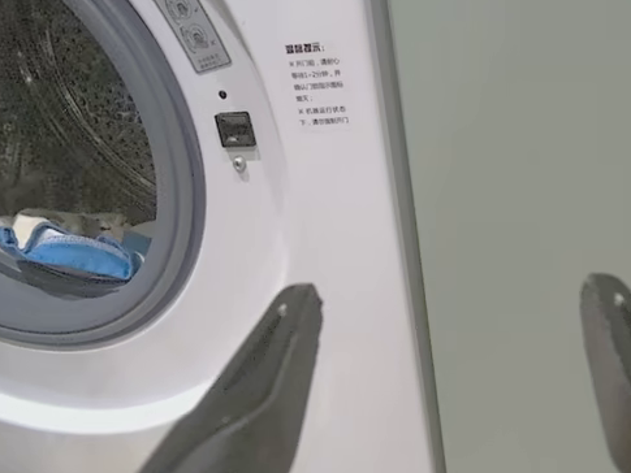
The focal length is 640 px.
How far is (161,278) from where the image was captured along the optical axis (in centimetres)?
48.6

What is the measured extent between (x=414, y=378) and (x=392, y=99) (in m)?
0.199

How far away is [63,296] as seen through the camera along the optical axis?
0.572 metres

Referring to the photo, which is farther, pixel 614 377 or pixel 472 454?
pixel 472 454

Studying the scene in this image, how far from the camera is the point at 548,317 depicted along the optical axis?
383 millimetres

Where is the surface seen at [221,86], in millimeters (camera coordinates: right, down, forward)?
(-54, -89, 395)

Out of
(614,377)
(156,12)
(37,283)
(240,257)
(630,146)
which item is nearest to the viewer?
(614,377)

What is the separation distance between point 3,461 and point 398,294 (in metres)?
0.424

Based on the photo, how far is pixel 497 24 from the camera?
31.0 centimetres

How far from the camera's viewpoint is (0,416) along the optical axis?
59.5cm

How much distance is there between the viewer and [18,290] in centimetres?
58.5

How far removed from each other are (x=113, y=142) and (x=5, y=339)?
18.2cm

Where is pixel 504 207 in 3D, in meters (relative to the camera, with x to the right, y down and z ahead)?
(0.109, -0.017, 0.357)

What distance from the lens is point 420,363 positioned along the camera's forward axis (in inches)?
17.07

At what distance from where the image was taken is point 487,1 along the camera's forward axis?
1.006 ft

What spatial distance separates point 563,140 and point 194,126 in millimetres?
227

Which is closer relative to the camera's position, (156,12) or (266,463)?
(266,463)

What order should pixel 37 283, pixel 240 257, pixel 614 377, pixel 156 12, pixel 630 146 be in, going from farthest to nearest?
pixel 37 283 > pixel 240 257 > pixel 156 12 > pixel 630 146 > pixel 614 377

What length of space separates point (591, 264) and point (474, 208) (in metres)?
0.079

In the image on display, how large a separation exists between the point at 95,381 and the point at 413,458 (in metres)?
0.265

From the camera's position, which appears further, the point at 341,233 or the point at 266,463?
the point at 341,233

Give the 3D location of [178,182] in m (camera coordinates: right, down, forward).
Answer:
(-0.086, -0.035, 0.440)

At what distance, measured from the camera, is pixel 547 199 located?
346 mm
